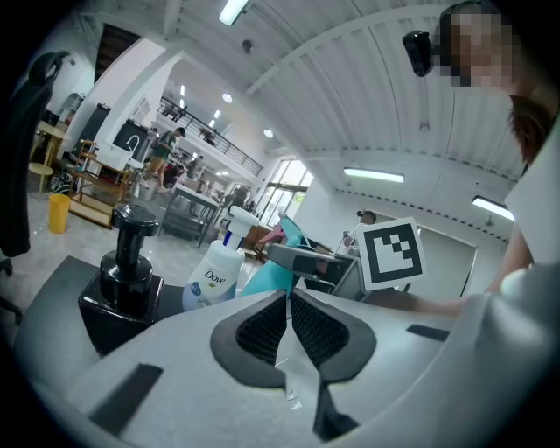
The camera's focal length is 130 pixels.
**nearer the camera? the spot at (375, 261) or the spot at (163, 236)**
spot at (375, 261)

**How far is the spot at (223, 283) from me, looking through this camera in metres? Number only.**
0.14

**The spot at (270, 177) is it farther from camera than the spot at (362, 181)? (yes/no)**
Yes.

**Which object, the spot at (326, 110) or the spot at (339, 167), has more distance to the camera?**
spot at (339, 167)

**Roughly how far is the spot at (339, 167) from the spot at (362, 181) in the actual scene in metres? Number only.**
0.75

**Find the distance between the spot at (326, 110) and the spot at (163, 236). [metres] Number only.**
3.19

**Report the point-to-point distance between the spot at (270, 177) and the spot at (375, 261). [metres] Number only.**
5.42

